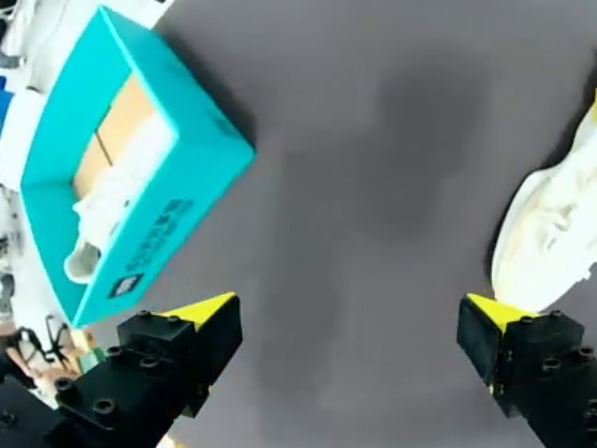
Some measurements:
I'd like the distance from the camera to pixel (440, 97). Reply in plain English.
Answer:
11.3 in.
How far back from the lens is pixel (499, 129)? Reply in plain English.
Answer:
Its depth is about 10.6 in.
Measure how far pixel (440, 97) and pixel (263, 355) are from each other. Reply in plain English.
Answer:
Roughly 15.5 in.
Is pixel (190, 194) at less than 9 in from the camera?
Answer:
no
